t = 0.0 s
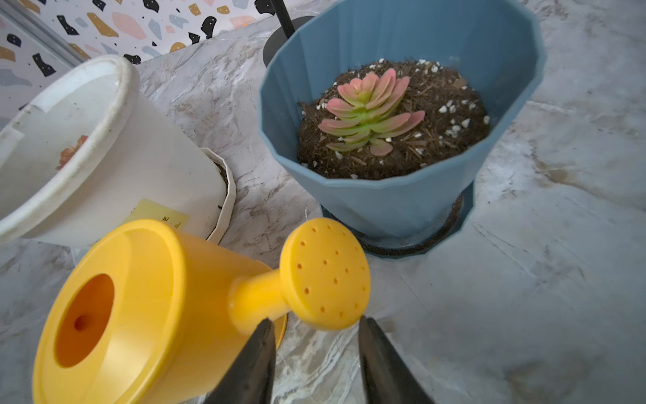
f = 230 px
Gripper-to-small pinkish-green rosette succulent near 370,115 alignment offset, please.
right by 32mm and up by 69mm
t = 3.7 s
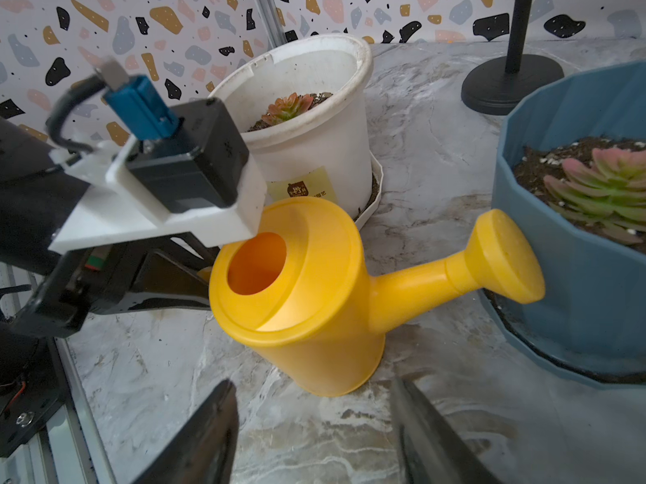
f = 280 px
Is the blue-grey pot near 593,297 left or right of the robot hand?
right
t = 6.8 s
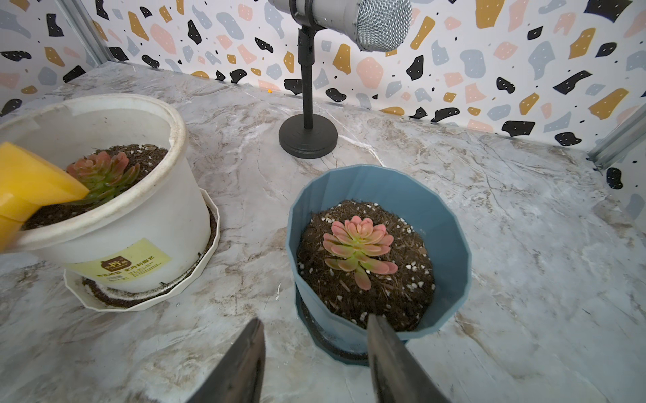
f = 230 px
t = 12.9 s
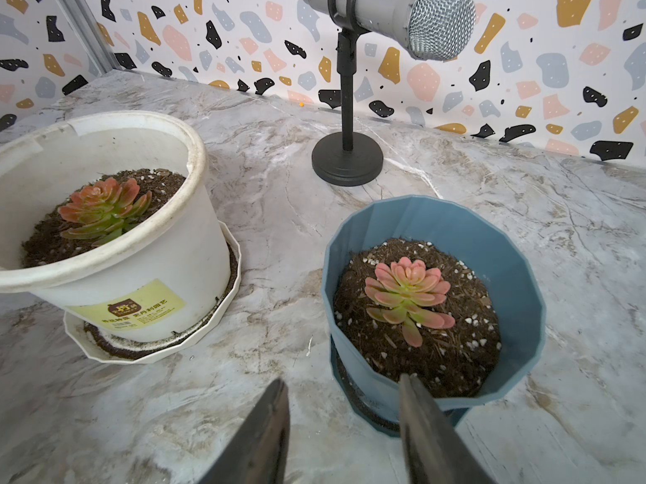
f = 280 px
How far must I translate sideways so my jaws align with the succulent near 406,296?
right by 42mm
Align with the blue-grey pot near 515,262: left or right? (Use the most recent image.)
right
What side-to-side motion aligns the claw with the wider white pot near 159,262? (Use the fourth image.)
left by 136mm
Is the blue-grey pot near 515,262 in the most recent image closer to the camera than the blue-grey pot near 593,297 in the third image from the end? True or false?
false
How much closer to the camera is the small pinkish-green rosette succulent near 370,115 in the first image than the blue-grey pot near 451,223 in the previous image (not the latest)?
39mm
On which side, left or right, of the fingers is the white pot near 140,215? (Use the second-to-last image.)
left
